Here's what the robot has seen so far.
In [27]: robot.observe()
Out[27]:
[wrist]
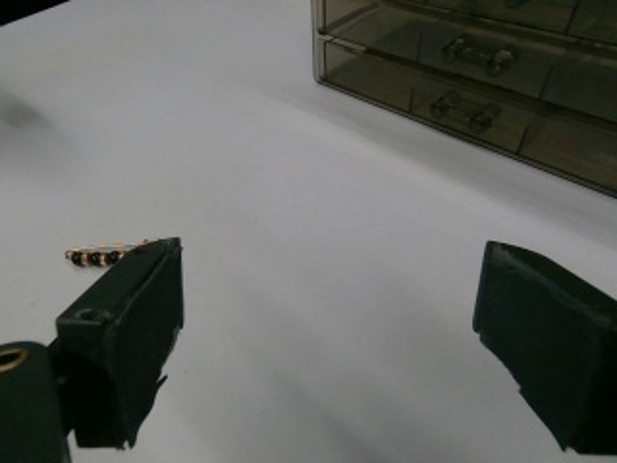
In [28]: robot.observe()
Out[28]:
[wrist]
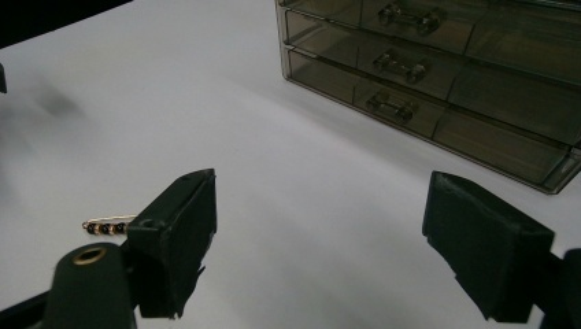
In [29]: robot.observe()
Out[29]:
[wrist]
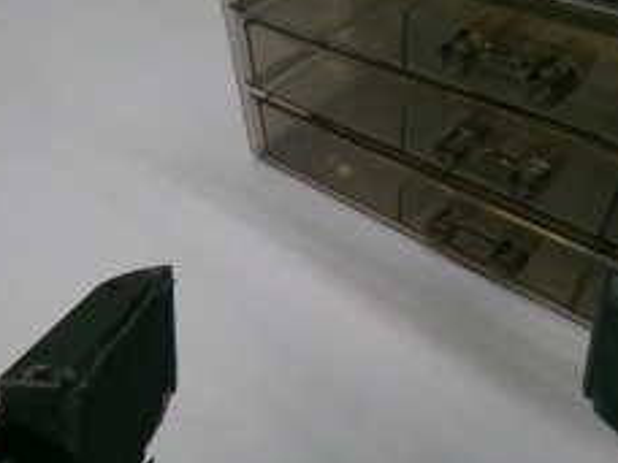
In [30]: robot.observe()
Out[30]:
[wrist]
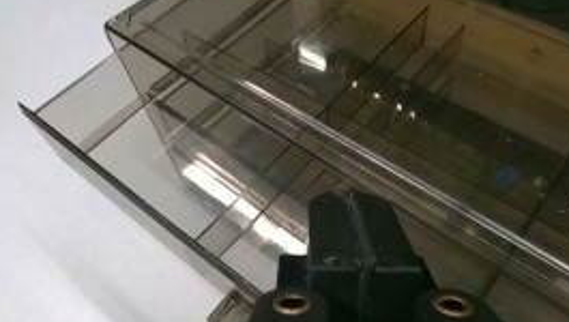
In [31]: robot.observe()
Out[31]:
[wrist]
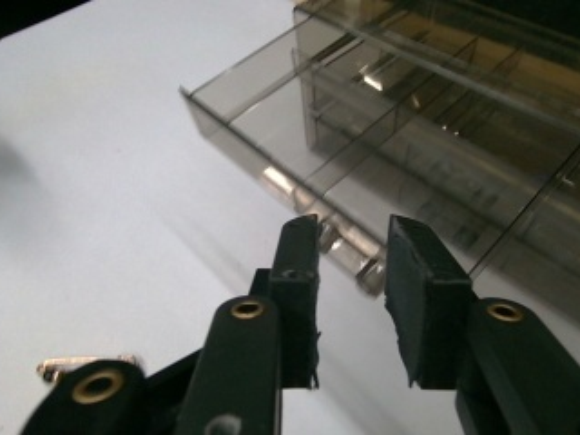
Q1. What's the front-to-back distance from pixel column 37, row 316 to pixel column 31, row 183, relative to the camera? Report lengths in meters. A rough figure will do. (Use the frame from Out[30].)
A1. 0.05 m

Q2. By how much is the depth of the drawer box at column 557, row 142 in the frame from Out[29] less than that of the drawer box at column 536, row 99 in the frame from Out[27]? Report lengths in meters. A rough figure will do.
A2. 0.05 m

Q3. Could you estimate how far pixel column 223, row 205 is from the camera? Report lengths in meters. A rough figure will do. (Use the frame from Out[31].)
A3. 0.27 m

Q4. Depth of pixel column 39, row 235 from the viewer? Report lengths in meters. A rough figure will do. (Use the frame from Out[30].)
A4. 0.25 m

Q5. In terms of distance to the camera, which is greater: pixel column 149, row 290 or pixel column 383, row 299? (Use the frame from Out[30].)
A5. pixel column 149, row 290

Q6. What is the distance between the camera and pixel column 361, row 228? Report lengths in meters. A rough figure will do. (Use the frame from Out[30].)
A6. 0.09 m

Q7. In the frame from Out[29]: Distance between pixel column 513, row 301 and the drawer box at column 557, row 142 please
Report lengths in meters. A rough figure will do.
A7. 0.06 m

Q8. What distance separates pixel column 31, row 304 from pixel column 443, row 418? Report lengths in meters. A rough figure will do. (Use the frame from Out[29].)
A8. 0.16 m

